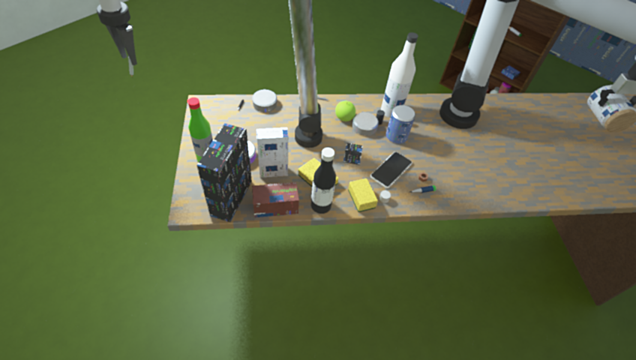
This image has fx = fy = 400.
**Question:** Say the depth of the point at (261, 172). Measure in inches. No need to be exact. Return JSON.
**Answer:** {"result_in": 47}

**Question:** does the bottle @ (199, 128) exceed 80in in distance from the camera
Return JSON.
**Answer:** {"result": false}

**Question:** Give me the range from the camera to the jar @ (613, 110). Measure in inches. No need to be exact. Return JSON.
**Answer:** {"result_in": 46}

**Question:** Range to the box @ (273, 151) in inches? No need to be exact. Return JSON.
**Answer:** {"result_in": 44}

